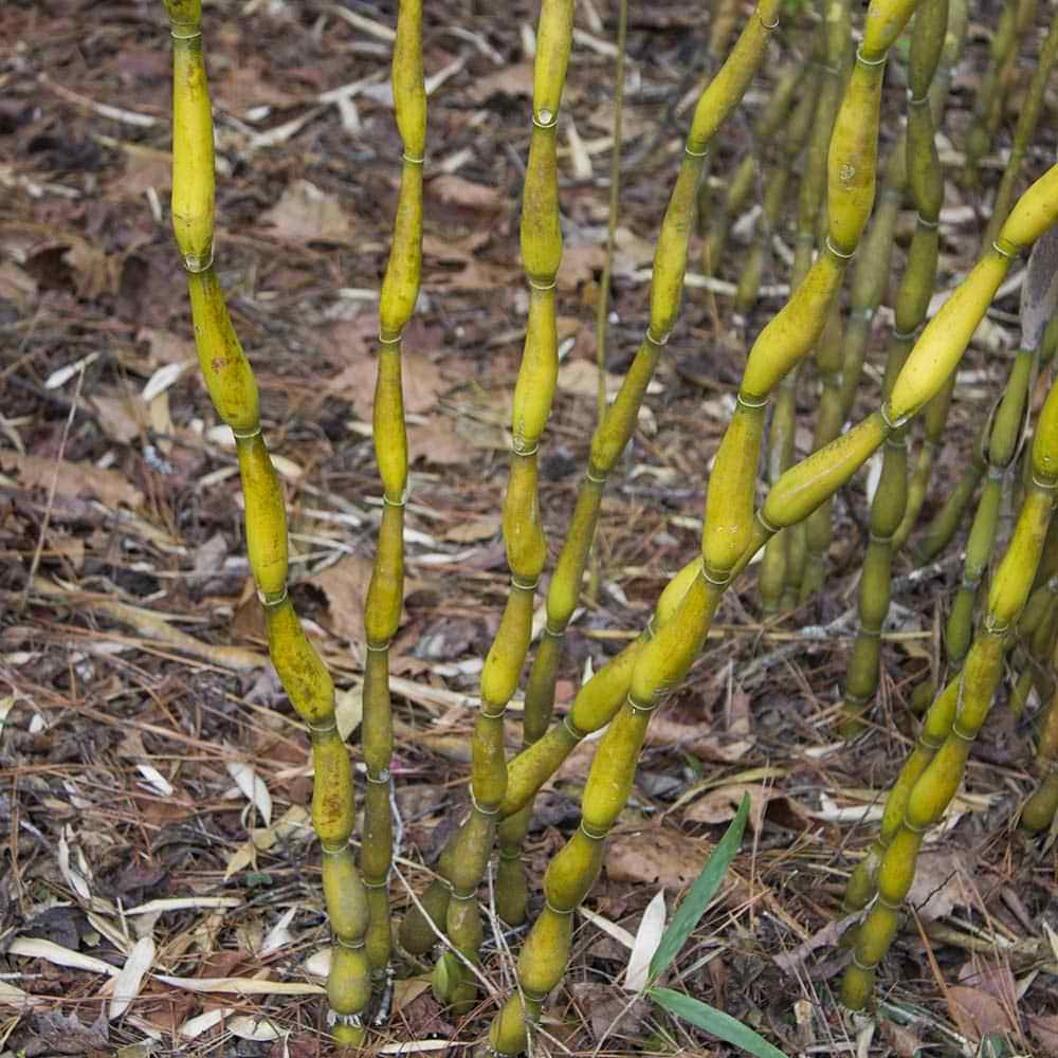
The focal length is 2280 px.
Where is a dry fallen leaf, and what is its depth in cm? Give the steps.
Position in the image: (656, 858)
Endpoints: (606, 858), (707, 857)
Size in pixels = sqrt((707 - 606)^2 + (858 - 857)^2) = 101 px
Actual size: about 6.3 cm
Distance from the camera = focal length * actual size / size in pixels = 2280 * 6.3 / 101 = 142.2 cm
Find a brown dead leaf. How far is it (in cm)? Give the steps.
Position in the image: (412, 381)
Endpoints: (330, 384), (448, 382)
Size in pixels = sqrt((448 - 330)^2 + (384 - 382)^2) = 118 px
Actual size: about 9.9 cm
Distance from the camera = focal length * actual size / size in pixels = 2280 * 9.9 / 118 = 191.3 cm
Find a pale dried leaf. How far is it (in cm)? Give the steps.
Position in the image: (241, 986)
Endpoints: (157, 980), (324, 990)
Size in pixels = sqrt((324 - 157)^2 + (990 - 980)^2) = 167 px
Actual size: about 9.9 cm
Distance from the camera = focal length * actual size / size in pixels = 2280 * 9.9 / 167 = 135.2 cm
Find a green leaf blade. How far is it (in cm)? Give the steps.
Position in the image: (700, 893)
Endpoints: (652, 980), (747, 794)
Size in pixels = sqrt((747 - 652)^2 + (980 - 794)^2) = 209 px
Actual size: about 11.4 cm
Distance from the camera = focal length * actual size / size in pixels = 2280 * 11.4 / 209 = 124.4 cm
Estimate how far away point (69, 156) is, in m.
2.18
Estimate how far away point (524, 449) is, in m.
1.20
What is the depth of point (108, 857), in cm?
143.2
